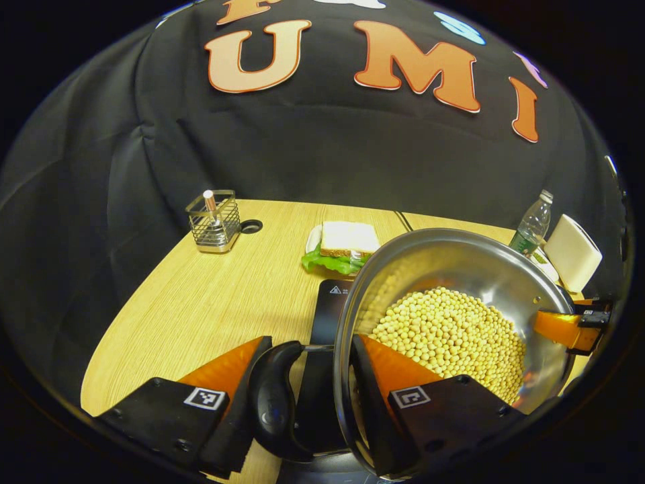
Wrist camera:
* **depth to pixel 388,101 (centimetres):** 41.5
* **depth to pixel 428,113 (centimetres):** 41.2
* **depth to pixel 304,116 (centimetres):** 47.5
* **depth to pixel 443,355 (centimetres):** 14.8
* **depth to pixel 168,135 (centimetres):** 46.5
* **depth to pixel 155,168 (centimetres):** 49.9
